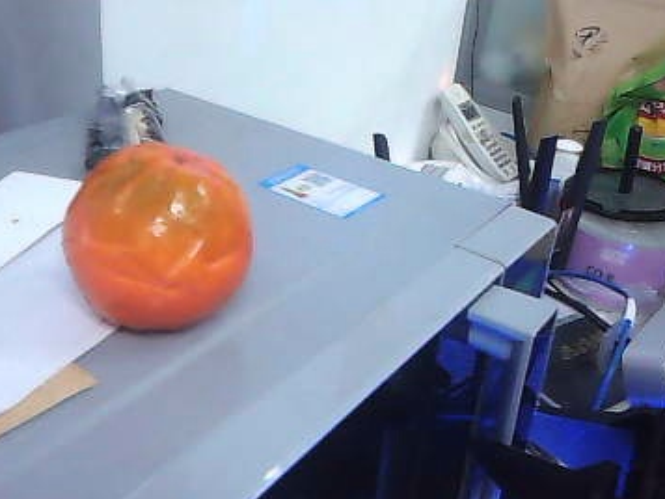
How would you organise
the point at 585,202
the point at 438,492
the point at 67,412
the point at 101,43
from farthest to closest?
the point at 585,202, the point at 101,43, the point at 438,492, the point at 67,412

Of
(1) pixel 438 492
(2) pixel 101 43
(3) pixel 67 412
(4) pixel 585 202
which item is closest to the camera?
(3) pixel 67 412

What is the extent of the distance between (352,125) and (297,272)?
0.63 metres

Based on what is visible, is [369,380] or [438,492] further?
[438,492]

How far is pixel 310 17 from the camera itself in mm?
878

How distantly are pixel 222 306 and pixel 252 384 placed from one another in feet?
0.12

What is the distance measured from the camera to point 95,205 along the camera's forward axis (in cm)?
32.2

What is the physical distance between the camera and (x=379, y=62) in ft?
3.31

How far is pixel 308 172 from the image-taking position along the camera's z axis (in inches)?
20.18

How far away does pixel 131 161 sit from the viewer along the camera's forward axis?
33.0cm

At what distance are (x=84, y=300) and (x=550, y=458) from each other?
23.4cm

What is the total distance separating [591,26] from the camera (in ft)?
3.57

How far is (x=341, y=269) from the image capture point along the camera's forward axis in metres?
0.42

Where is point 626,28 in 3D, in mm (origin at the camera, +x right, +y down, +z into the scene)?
(369, -277, 1052)

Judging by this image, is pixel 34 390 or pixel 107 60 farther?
pixel 107 60

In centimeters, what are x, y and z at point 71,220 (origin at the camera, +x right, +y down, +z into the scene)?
(-10.2, -1.1, 32.9)

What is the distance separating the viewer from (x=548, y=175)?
29.28 inches

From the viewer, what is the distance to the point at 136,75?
2.379ft

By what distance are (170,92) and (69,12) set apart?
0.499 feet

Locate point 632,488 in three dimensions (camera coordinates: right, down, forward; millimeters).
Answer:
(130, 104, 374)

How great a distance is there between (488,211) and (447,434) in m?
0.13

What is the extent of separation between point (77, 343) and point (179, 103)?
0.30 metres

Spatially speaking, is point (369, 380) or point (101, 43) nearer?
point (369, 380)
